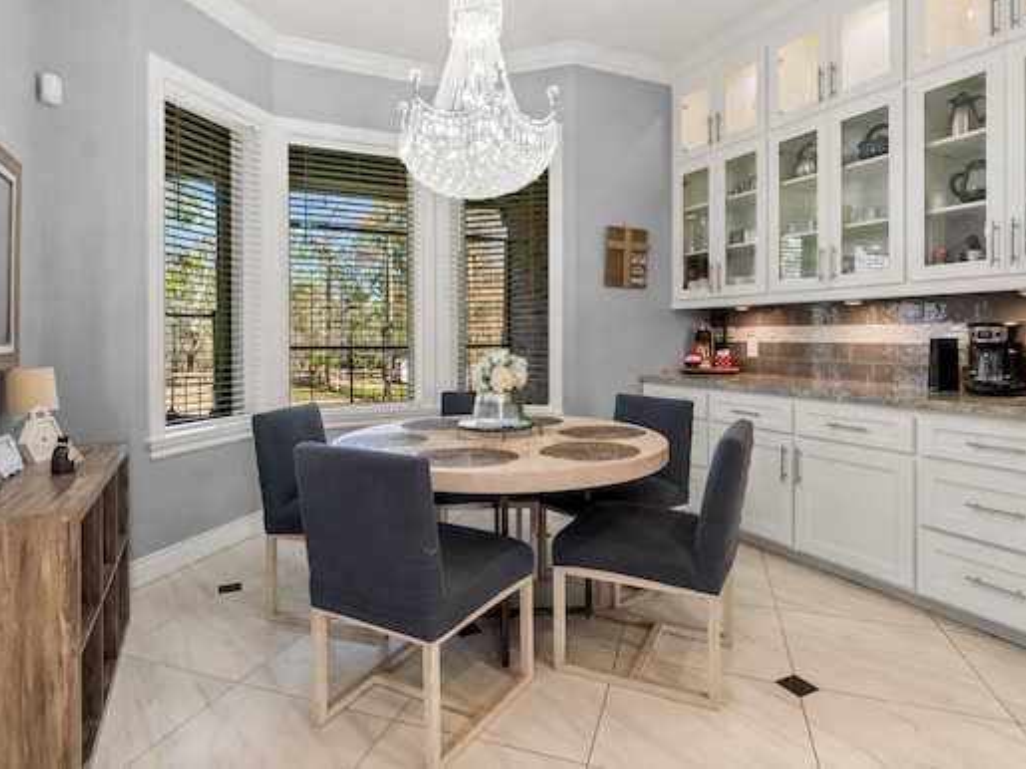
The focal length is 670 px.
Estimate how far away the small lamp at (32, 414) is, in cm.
226.8
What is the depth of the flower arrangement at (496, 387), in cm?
263.5
